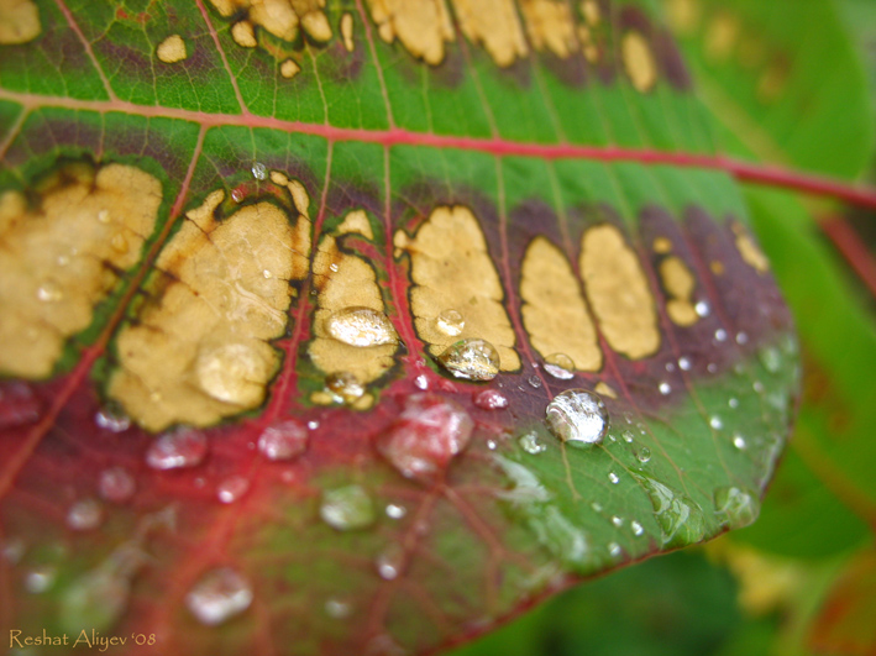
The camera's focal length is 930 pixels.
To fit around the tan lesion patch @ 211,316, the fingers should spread 0.9 centimeters.
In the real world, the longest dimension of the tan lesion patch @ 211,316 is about 1.5 centimeters.
